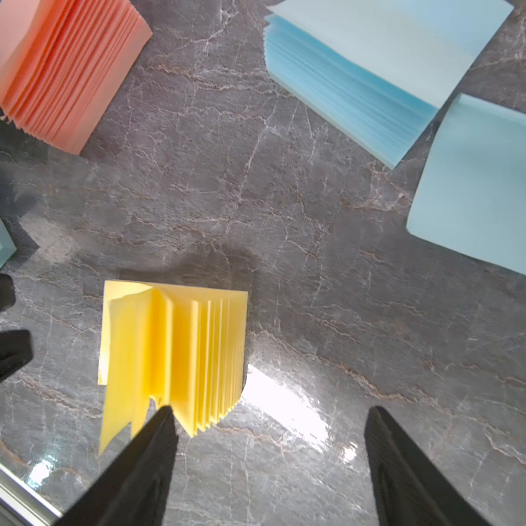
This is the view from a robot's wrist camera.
**Work out how the tool tip must move in its own frame to touch the curled yellow page at pixel column 174, row 329.
Options: right by 0.039 metres, up by 0.009 metres, forward by 0.032 metres | left by 0.039 metres, up by 0.009 metres, forward by 0.032 metres**
left by 0.039 metres, up by 0.009 metres, forward by 0.032 metres

